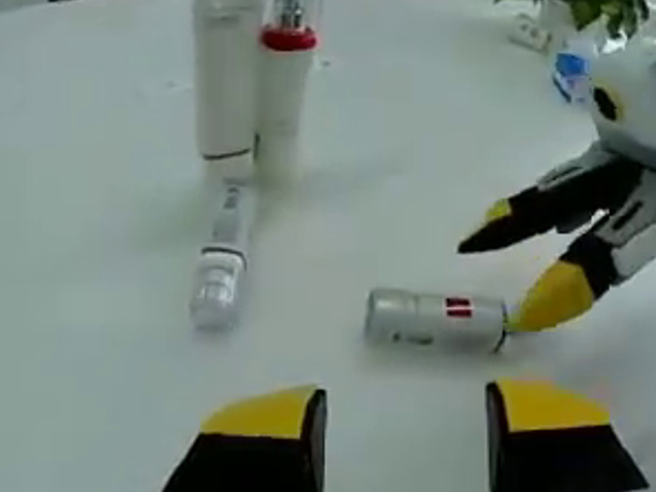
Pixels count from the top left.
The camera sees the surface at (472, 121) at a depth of 0.544 metres.
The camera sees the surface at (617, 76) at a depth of 0.212 metres.
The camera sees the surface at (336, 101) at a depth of 0.537 metres.
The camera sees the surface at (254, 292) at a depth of 0.304 metres.
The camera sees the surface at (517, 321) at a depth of 0.233 metres.
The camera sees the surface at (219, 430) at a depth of 0.092 metres.
